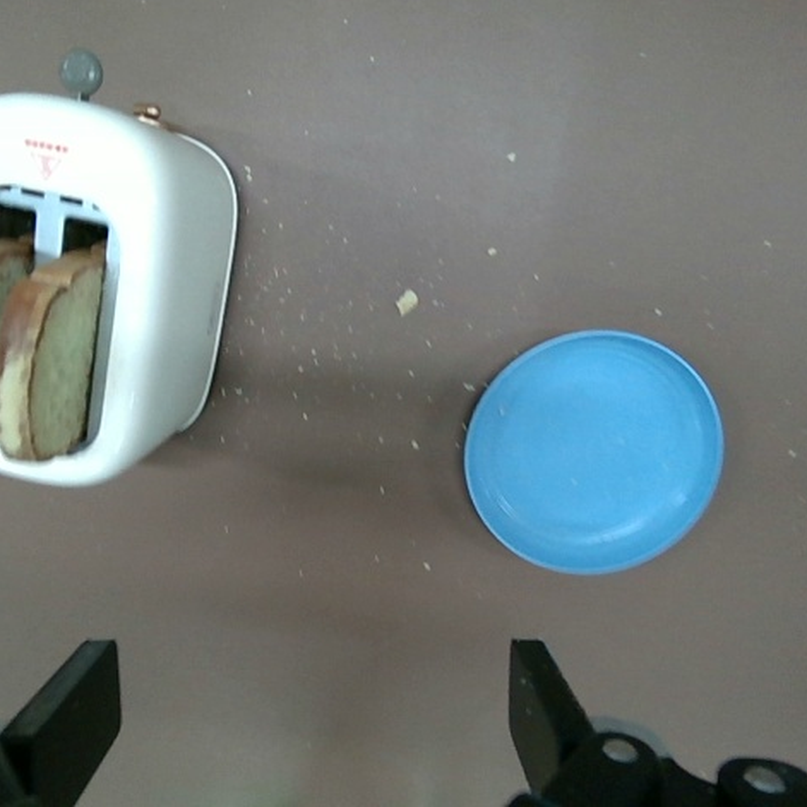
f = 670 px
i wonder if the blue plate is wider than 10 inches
no
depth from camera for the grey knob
about 14.2 inches
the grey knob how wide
about 0.9 inches
